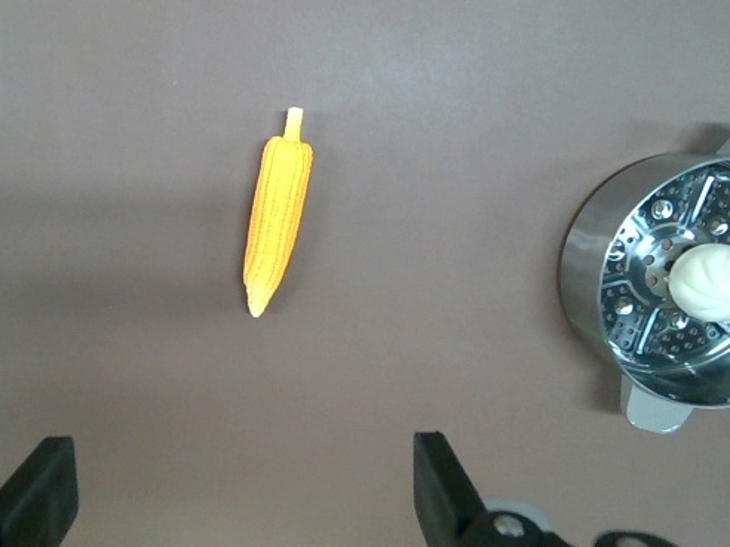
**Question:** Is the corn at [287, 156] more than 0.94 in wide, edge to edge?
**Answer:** yes

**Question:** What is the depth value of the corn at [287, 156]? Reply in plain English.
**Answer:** The distance from the camera to the corn at [287, 156] is 53.6 cm.

